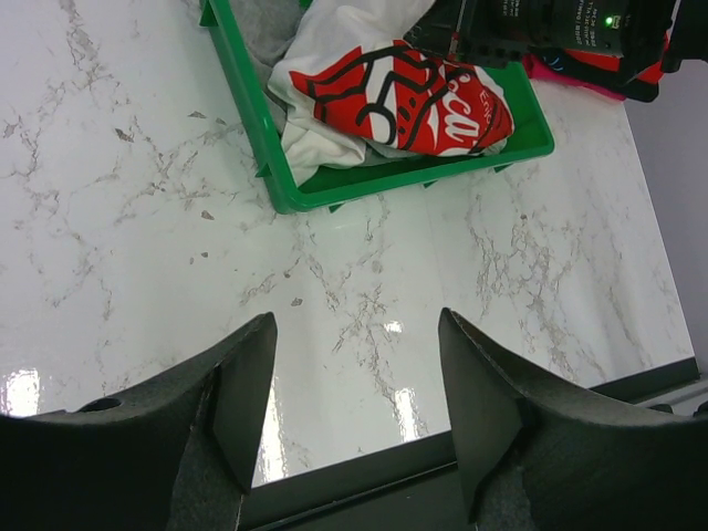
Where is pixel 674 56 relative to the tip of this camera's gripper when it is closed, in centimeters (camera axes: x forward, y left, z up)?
(8.1, -17.1, 13.2)

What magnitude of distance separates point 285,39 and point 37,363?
1.116 ft

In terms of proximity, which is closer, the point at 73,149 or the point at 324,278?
the point at 73,149

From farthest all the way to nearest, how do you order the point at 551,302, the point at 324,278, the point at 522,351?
1. the point at 551,302
2. the point at 522,351
3. the point at 324,278

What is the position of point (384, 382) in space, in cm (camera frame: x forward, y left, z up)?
(40.3, -2.3, -10.7)

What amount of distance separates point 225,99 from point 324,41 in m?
0.102

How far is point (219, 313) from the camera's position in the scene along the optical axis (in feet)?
1.126

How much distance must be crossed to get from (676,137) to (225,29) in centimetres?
80.2

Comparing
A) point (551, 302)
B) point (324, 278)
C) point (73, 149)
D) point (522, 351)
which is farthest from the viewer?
point (551, 302)

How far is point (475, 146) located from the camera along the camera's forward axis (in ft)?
1.422

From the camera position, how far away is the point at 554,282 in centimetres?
56.2

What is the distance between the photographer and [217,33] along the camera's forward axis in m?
0.385

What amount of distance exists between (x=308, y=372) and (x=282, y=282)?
0.080 metres

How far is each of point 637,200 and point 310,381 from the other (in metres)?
0.658

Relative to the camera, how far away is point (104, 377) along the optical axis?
0.969ft

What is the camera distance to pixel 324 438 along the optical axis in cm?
36.3

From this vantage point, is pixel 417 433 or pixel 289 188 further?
pixel 417 433

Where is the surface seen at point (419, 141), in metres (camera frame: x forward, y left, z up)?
(0.395, -0.055, 0.116)

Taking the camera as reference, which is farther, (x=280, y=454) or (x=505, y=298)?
(x=505, y=298)

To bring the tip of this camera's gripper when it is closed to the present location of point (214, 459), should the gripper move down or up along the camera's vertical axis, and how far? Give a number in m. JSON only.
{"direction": "down", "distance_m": 0.020}

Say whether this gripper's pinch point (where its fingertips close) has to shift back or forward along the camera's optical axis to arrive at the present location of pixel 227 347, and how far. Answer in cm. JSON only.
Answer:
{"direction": "back", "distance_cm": 4.2}

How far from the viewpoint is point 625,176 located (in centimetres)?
72.2

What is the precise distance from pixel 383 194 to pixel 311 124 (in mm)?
111

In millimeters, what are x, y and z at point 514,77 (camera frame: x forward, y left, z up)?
(532, -192, 235)

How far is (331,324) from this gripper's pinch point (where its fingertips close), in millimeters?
244

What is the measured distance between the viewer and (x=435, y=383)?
1.417ft

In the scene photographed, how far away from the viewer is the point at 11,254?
285 millimetres
